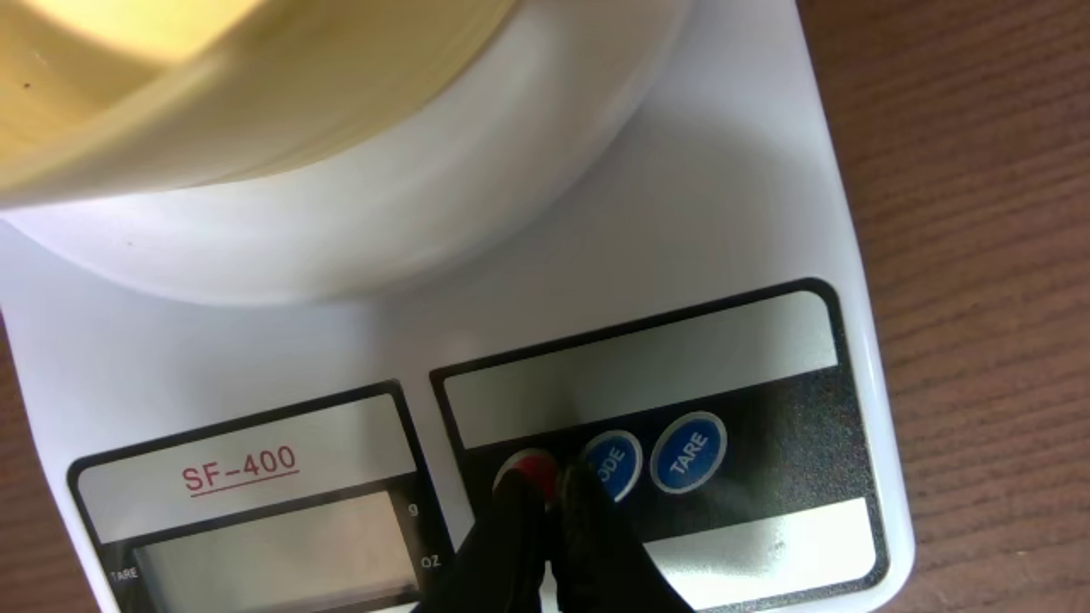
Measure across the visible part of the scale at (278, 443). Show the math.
Real span ≈ 15.0 cm
Opposite edges: (52, 489), (863, 287)
Apparent span = √((863 − 52)² + (489 − 287)²) = 836 px
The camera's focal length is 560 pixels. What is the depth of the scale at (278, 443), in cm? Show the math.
Depth = focal length × real span ÷ apparent span = 560 × 15.0 ÷ 836 = 10.0 cm
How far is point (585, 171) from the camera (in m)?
0.088
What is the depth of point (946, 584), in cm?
10.8
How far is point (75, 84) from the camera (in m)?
0.079
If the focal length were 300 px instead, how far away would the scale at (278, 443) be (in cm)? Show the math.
Depth = focal length × real span ÷ apparent span = 300 × 15.0 ÷ 836 = 5.4 cm
